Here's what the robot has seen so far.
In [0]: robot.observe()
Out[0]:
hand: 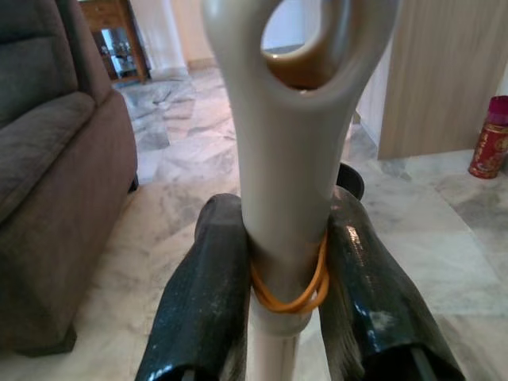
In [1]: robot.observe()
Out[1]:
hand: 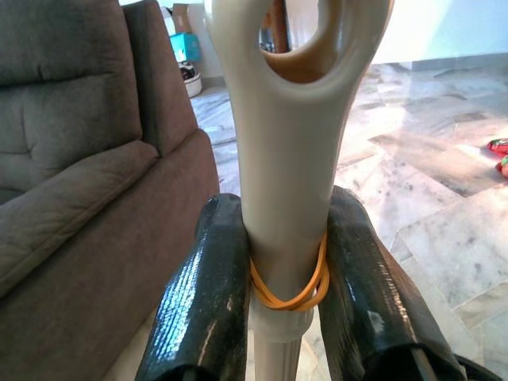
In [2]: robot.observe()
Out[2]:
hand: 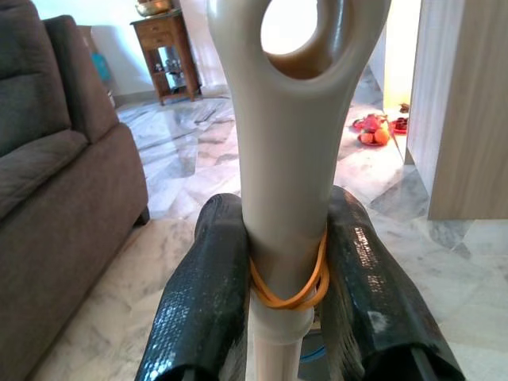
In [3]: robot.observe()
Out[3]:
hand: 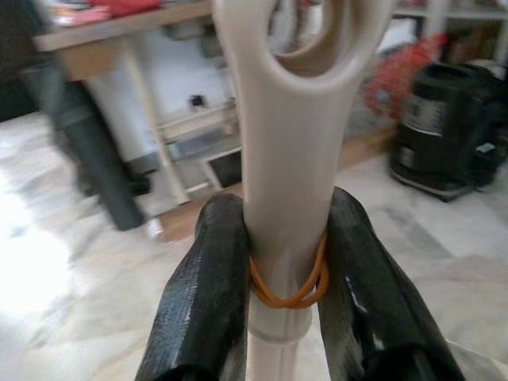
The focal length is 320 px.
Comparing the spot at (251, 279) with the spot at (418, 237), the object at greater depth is the spot at (418, 237).
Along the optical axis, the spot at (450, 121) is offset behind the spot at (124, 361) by 15.6 cm.
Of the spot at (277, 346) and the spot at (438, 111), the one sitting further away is the spot at (438, 111).
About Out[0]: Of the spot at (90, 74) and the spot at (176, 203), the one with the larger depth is the spot at (176, 203).
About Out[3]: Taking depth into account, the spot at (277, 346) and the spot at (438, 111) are 111.9 cm apart.
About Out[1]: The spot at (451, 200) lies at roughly 121.6 cm from the camera.
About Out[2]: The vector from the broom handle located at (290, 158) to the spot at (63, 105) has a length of 115.6 cm.
